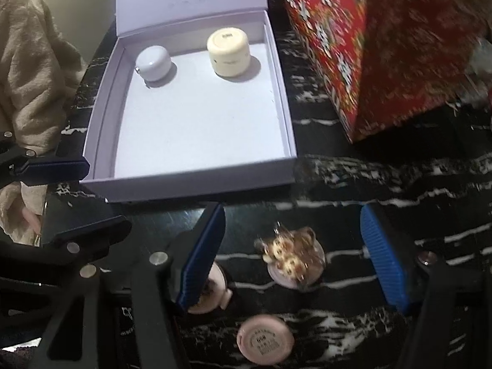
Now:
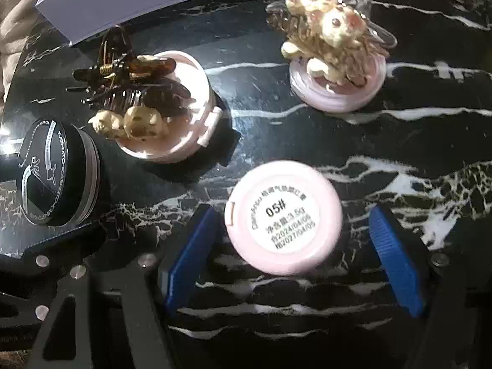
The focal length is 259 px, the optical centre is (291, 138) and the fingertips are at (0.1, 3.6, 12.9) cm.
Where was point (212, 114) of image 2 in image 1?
[226, 293]
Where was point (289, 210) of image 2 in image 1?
[267, 340]
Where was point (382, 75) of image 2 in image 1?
[323, 263]
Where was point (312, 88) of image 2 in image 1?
[280, 277]
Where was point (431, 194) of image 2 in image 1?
[347, 326]
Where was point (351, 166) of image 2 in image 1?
[301, 314]
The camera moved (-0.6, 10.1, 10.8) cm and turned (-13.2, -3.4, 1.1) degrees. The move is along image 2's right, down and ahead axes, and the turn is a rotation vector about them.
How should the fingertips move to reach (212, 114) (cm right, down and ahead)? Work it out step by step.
Match in image 1: (226, 293)
Lens distortion: too large to triangulate
Depth by eye ≈ 11.5 cm
Right of the camera = (x - centre x) * depth / focal length = (212 - 291) * 11.5 / 259 = -3.5 cm
Down from the camera = (y - centre y) * depth / focal length = (114 - 138) * 11.5 / 259 = -1.1 cm
Offset = (right, down, depth) - fingertips = (-3.5, -1.1, 11.5) - (0.1, 3.6, 12.9) = (-3.6, -4.7, -1.4) cm
Between the fingers? no
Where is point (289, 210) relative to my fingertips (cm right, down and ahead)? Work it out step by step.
Match in image 1: (267, 340)
Lens distortion: too large to triangulate
Depth by eye ≈ 10.0 cm
Right of the camera = (x - centre x) * depth / focal length = (289 - 291) * 10.0 / 259 = -0.1 cm
Down from the camera = (y - centre y) * depth / focal length = (210 - 138) * 10.0 / 259 = 2.8 cm
Offset = (right, down, depth) - fingertips = (-0.1, 2.8, 10.0) - (0.1, 3.6, 12.9) = (-0.2, -0.8, -2.9) cm
Between the fingers? maybe
